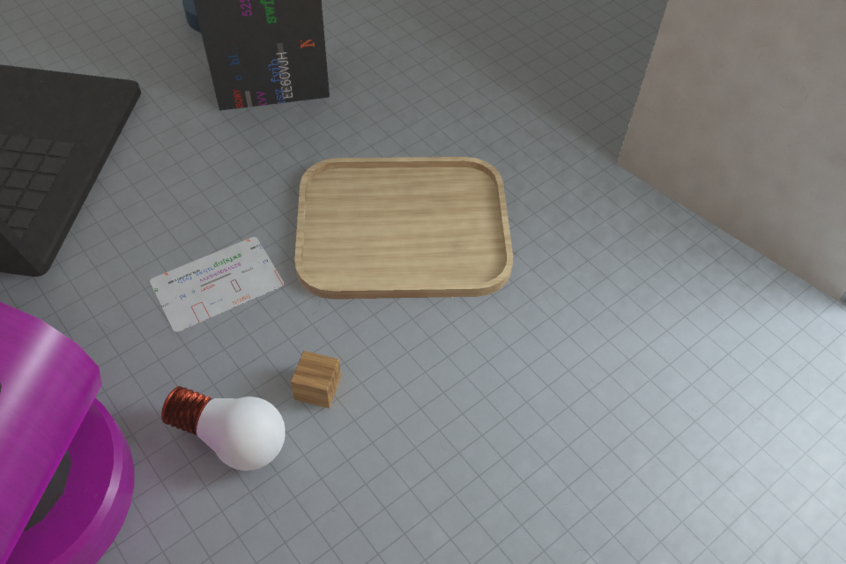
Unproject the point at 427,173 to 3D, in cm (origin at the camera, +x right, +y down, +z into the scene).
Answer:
(0.4, -9.0, 66.1)

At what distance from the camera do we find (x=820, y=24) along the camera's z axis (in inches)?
19.04

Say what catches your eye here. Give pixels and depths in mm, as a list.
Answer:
- block (315, 379): 519 mm
- tray (403, 228): 625 mm

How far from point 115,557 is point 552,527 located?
264 millimetres

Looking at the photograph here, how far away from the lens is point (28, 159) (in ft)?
2.11

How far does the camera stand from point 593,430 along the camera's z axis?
20.91 inches

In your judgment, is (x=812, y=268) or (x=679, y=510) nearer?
(x=679, y=510)

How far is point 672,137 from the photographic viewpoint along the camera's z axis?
0.62m

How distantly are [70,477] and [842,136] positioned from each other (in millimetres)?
525

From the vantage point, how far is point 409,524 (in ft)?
1.61

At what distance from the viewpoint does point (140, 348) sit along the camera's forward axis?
0.56m

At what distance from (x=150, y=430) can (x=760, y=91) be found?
46.7cm

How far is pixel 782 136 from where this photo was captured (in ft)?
1.80

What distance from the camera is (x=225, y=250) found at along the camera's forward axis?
61.0cm

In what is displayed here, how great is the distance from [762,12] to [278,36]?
36.6 centimetres

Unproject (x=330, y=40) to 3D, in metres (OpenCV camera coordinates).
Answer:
(-0.089, -0.231, 0.763)

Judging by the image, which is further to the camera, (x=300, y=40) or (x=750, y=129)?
(x=300, y=40)

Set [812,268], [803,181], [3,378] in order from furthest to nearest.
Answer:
1. [812,268]
2. [803,181]
3. [3,378]
